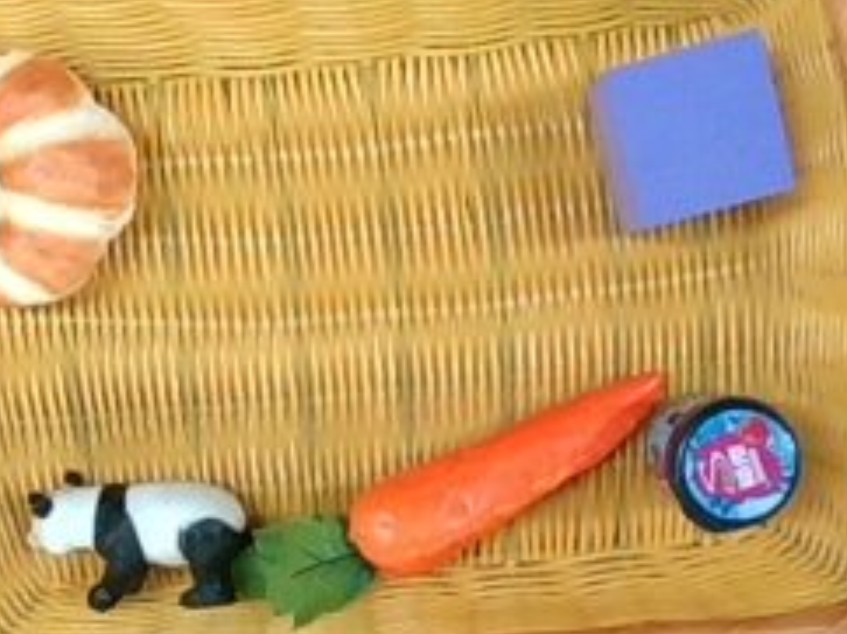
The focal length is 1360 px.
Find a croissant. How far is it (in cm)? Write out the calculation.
Pixel: (57, 159)
Edge pixels: (23, 53), (44, 304)
Size in the image = √((44 − 23)² + (304 − 53)²) = 252 px
Physical size ≈ 9.7 cm
Distance = focal length × physical size ÷ size in the image = 1360 × 9.7 ÷ 252 = 52.3 cm
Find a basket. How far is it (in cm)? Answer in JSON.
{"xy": [369, 264], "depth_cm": 57.0}
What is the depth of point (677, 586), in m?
0.56
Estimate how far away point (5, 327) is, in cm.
56.6
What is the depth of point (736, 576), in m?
0.56
